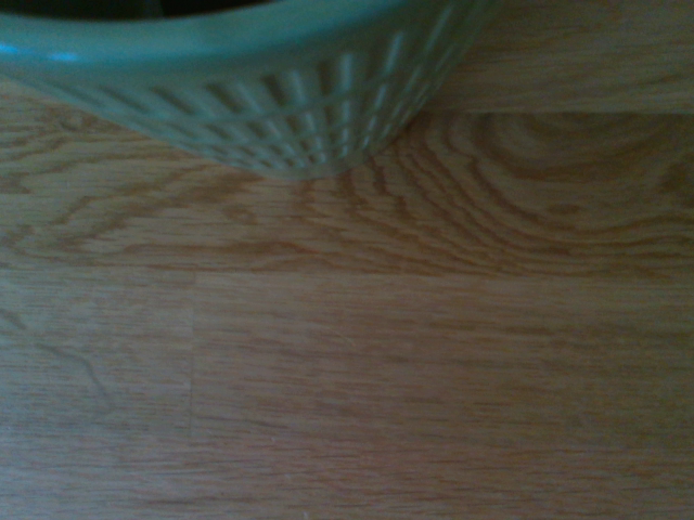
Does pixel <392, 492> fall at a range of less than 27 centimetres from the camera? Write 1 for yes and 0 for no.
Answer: 1
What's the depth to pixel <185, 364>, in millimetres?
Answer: about 212 millimetres
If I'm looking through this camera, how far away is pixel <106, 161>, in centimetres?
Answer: about 21.5 centimetres
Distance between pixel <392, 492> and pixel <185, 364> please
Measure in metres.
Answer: about 0.077 metres
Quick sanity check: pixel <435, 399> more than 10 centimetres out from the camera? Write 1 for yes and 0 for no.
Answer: 1
